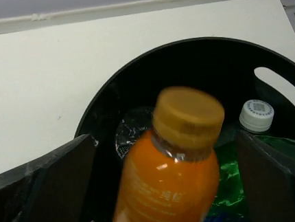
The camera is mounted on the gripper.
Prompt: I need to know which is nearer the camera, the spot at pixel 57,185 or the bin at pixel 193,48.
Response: spot at pixel 57,185

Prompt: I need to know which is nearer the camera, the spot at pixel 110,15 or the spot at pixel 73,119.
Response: spot at pixel 73,119

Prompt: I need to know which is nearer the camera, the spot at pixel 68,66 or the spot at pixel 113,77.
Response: spot at pixel 113,77

